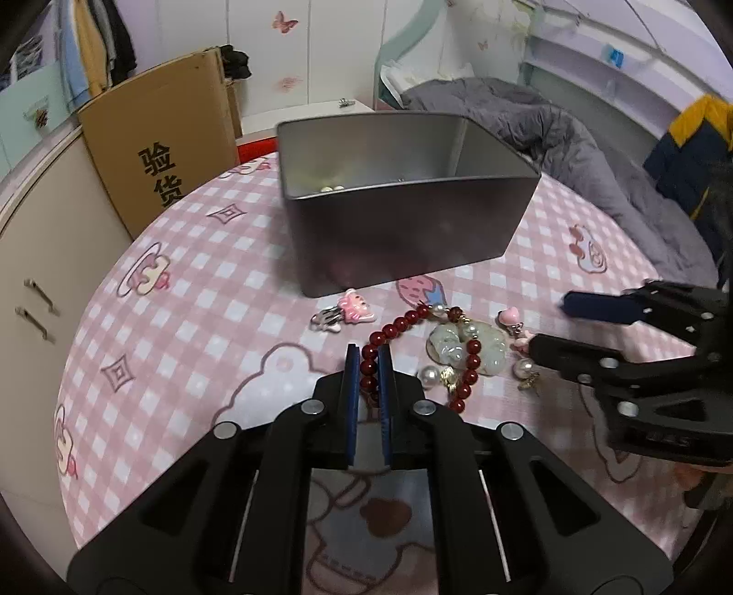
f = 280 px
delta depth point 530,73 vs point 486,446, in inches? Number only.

51.4

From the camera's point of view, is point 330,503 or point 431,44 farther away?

point 431,44

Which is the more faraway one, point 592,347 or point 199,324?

point 199,324

